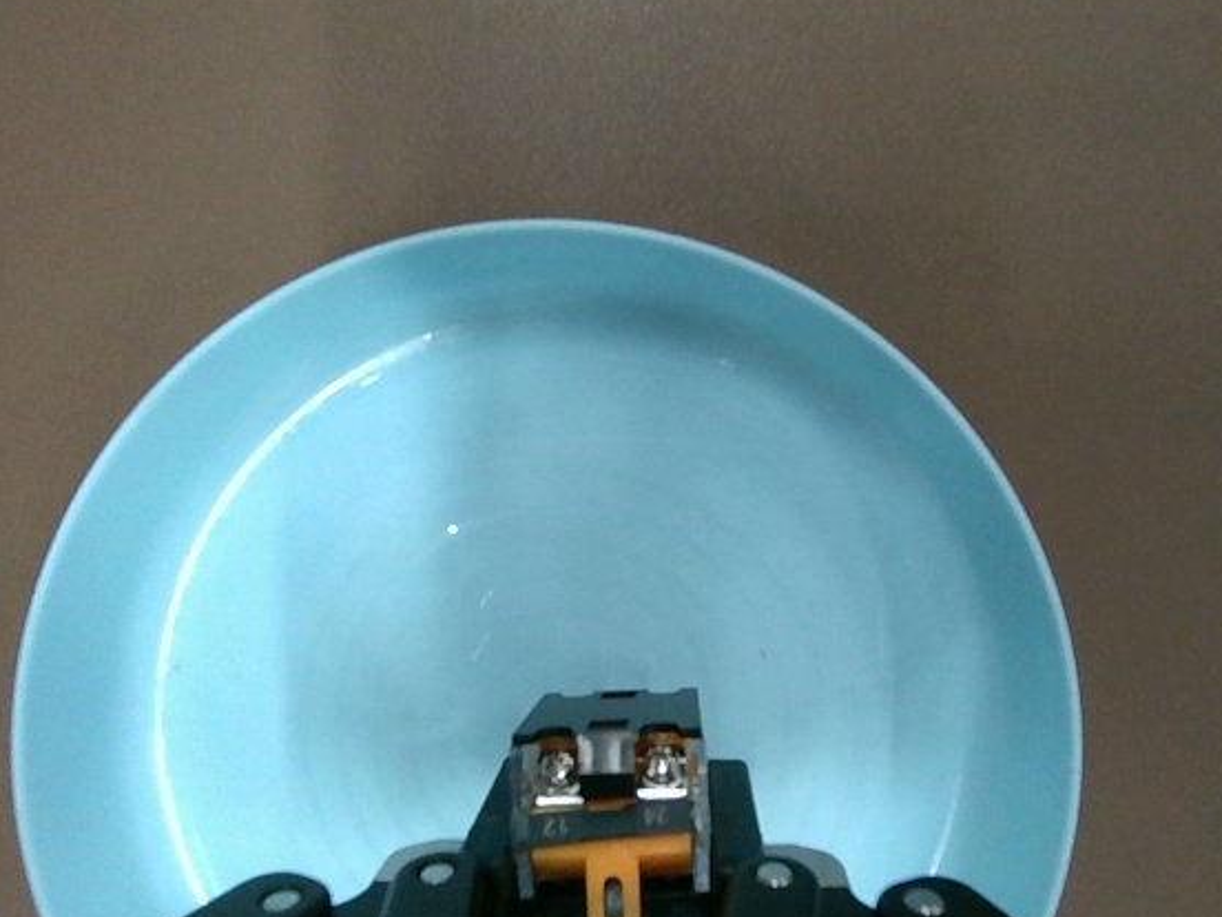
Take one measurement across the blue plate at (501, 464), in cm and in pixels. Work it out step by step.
Real span ≈ 17.7 cm
Opposite edges: (33, 610), (1045, 564)
Span in pixels = √((1045 − 33)² + (610 − 564)²) = 1013 px
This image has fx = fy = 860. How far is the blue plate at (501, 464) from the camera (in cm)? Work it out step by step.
Distance = focal length × real span / span in pixels = 860 × 17.7 / 1013 = 15.0 cm
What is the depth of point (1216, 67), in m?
0.17
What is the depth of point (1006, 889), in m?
0.16
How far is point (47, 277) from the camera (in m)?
0.17
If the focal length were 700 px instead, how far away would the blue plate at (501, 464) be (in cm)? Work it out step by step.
Distance = focal length × real span / span in pixels = 700 × 17.7 / 1013 = 12.2 cm
